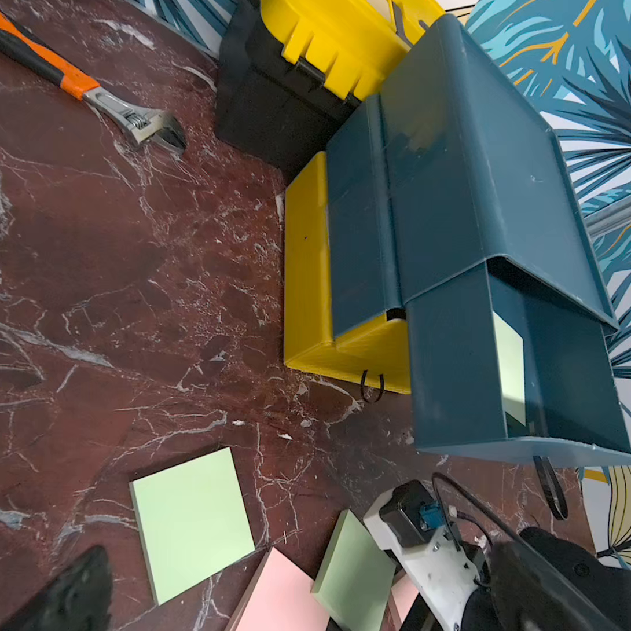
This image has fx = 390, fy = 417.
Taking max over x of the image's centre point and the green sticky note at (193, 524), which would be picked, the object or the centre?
the centre
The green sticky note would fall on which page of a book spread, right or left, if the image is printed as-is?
left
